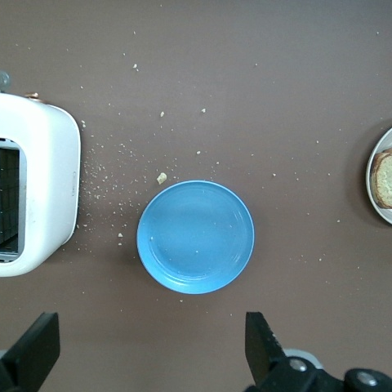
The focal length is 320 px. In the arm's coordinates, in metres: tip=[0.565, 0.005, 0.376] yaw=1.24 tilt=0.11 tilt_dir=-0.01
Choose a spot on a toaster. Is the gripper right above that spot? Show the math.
Toaster: pixel (52, 181)
Where the gripper would land: (159, 196)
Error right in the image ≈ -0.130 m
Error up in the image ≈ 0.044 m
Image right, in the arm's axes = (cos(yaw), sin(yaw)) = (cos(1.24), sin(1.24)) = (0.325, 0.946)
Image up, in the arm's axes = (-sin(yaw), cos(yaw)) = (-0.946, 0.325)
Move = error right * image right + error up * image up = -0.130 * (0.325, 0.946) + 0.044 * (-0.946, 0.325) = (-0.084, -0.109) m
New position = tip + move = (0.565, 0.005) + (-0.084, -0.109) = (0.481, -0.104) m
Length of the move = sqrt((-0.084)^2 + (-0.109)^2) = 0.138 m
Lined up (within 0.02 m)? 0.138 >= 0.02, so no
